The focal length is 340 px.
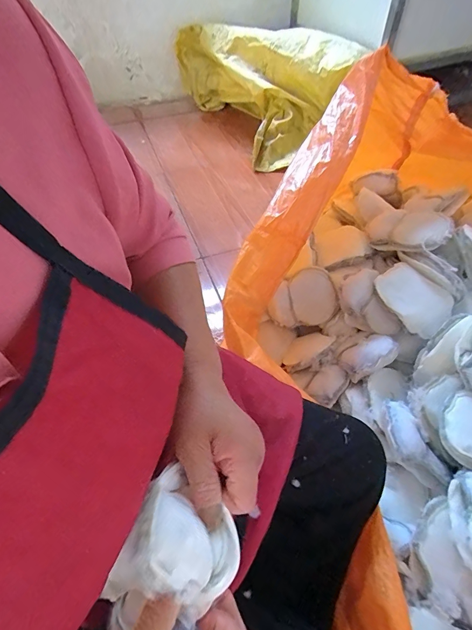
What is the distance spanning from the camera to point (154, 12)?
1578mm

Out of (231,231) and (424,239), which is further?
(231,231)

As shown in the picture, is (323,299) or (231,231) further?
(231,231)

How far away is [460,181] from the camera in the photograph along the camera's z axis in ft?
3.105

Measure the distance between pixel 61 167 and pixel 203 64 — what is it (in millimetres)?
1737

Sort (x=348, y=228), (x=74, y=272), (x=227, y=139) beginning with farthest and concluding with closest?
1. (x=227, y=139)
2. (x=348, y=228)
3. (x=74, y=272)

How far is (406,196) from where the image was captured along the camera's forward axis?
39.21 inches

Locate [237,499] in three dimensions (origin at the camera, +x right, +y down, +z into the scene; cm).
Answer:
(0.1, 13.7, 25.5)

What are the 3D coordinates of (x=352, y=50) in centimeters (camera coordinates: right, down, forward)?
(43.3, -98.7, 128.5)

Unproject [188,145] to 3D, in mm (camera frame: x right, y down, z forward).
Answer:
(-225, -800, 1626)

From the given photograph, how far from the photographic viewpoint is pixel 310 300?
0.869 m

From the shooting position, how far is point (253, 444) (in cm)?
27.5

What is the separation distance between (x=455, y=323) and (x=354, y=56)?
1154mm

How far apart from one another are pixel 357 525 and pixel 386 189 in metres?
0.878

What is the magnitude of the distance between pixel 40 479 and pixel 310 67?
5.464 feet

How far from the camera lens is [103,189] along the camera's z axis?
25.4cm

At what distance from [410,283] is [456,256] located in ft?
0.397

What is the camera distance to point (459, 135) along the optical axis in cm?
78.6

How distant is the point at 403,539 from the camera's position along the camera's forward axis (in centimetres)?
54.2

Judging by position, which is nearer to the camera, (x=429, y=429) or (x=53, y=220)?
(x=53, y=220)

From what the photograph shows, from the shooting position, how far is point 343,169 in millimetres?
669

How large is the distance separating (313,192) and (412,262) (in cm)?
28.2

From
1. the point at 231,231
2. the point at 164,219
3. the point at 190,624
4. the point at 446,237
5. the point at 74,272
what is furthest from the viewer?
the point at 231,231
